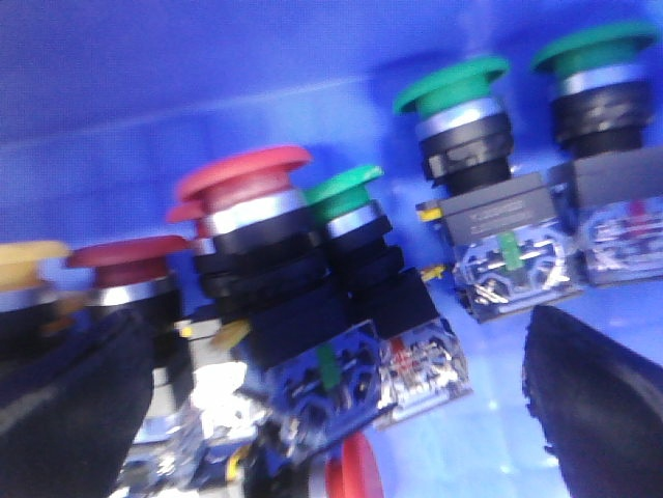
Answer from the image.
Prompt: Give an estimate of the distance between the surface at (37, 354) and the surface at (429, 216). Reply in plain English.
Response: They're about 11.9 cm apart.

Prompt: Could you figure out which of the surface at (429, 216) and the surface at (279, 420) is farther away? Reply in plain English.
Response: I'd go with the surface at (429, 216).

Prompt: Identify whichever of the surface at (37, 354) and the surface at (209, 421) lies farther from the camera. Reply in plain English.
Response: The surface at (209, 421) is further.

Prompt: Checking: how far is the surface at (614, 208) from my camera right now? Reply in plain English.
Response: Roughly 15.4 cm.

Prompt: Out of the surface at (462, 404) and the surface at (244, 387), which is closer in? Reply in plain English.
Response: I'd say the surface at (244, 387).

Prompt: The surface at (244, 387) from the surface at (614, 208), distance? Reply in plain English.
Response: Close to 12.0 cm.

